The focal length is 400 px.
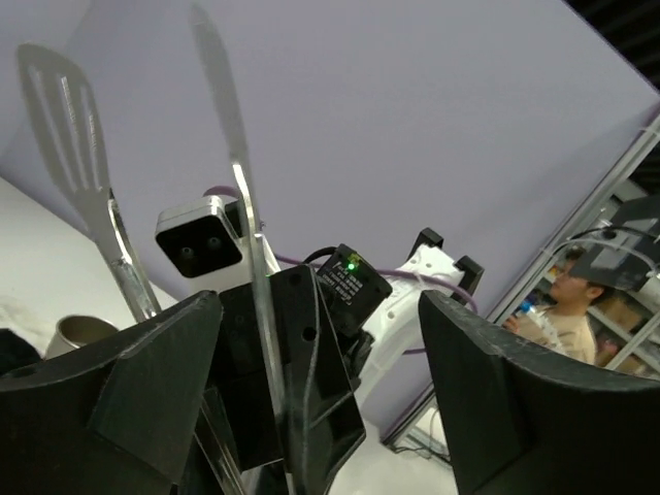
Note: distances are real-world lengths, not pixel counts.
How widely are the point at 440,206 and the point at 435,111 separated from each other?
192mm

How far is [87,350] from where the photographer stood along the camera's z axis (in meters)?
0.09

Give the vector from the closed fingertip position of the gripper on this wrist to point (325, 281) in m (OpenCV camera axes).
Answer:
(0.000, 0.005, 0.159)

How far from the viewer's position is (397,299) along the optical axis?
43.3 cm

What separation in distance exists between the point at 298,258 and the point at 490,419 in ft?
2.60

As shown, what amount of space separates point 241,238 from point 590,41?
0.86 metres

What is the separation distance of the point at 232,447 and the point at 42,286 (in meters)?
0.58

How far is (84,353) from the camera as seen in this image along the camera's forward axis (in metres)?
0.09

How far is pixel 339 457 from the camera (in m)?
0.20

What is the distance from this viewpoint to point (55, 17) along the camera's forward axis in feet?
2.37

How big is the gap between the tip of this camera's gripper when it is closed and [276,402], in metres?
0.06

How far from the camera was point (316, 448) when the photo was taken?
0.17 m

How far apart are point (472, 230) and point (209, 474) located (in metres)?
0.78

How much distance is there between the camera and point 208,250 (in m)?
0.26

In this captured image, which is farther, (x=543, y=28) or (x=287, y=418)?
(x=543, y=28)

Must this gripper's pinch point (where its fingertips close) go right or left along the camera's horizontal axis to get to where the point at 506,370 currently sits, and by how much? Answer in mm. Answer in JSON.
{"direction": "right", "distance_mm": 39}

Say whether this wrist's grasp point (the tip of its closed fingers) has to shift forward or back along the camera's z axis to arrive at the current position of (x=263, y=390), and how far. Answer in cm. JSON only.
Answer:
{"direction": "forward", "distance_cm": 8.2}

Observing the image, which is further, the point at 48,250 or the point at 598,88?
the point at 598,88

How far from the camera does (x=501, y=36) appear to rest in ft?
2.56

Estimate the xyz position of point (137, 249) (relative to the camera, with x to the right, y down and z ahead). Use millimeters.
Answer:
(-419, -9, 861)

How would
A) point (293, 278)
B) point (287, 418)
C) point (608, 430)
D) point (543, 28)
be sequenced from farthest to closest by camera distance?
point (543, 28) > point (293, 278) > point (287, 418) > point (608, 430)

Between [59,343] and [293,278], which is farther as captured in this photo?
[59,343]

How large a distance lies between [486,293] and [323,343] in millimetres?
745

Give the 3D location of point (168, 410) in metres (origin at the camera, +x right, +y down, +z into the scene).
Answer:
(-0.042, 0.041, 0.103)

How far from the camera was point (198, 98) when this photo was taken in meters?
0.80

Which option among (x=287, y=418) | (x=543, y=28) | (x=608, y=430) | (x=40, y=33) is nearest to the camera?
(x=608, y=430)

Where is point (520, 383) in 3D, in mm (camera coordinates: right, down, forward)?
(33, 23, 70)
